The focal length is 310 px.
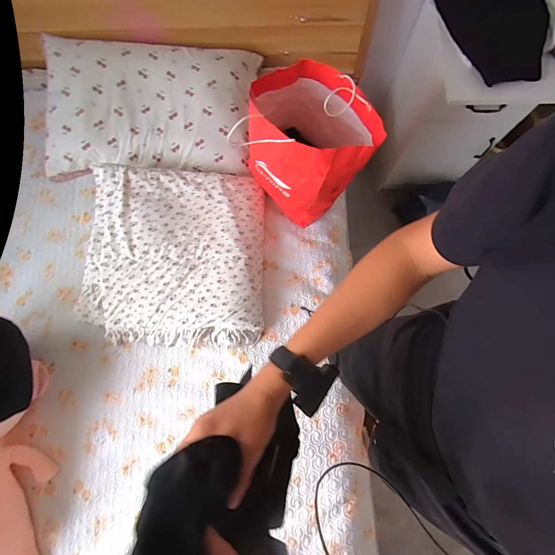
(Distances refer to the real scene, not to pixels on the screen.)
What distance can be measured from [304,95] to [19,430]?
1.21 meters

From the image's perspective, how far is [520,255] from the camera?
0.24 metres

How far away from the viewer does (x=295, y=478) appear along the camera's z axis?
0.85 m

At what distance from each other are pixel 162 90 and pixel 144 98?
0.06 metres

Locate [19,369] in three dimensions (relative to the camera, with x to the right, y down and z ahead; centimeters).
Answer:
(-68.5, 24.5, 83.4)

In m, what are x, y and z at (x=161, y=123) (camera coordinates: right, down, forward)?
(-0.377, -0.501, 1.021)

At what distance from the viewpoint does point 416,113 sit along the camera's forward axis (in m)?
1.32

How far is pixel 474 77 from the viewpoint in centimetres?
115.0

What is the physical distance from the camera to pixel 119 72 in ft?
3.33

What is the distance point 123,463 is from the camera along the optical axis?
2.855 feet

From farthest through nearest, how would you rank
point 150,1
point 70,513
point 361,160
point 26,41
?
point 26,41 > point 150,1 > point 70,513 > point 361,160

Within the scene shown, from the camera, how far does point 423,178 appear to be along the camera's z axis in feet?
4.57

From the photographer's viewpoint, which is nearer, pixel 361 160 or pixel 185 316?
pixel 361 160

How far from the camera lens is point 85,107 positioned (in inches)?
40.02

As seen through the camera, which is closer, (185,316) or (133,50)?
(185,316)

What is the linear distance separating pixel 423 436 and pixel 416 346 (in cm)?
11.8

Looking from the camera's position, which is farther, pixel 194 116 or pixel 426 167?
pixel 426 167

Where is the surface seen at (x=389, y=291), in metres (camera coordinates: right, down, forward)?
(0.133, 0.017, 0.373)

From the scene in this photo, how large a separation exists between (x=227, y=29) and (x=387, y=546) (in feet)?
6.50

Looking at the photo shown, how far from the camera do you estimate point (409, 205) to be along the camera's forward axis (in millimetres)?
1344

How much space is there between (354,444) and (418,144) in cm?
109.4

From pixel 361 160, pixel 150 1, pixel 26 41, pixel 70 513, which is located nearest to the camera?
pixel 361 160

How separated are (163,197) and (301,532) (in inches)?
39.71
